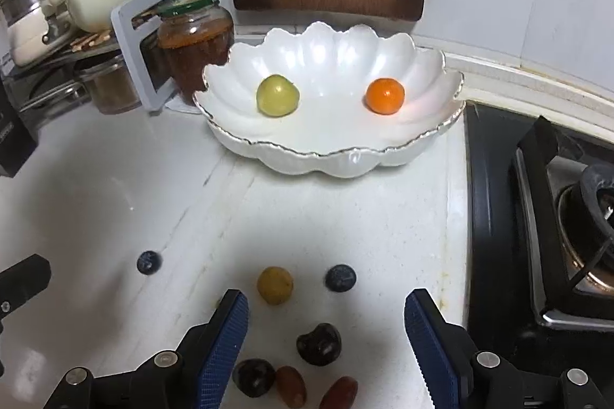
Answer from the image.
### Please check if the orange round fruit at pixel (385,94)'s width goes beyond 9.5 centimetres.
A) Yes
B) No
B) No

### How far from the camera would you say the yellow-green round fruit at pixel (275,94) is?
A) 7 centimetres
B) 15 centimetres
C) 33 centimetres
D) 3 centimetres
C) 33 centimetres

